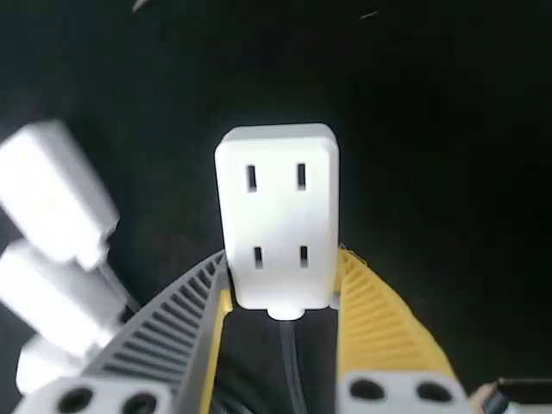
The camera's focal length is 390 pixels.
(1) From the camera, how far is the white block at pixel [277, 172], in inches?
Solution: about 4.2 in
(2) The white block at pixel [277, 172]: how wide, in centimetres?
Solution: about 3.3 cm
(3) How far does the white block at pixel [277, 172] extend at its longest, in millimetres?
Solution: about 60 mm
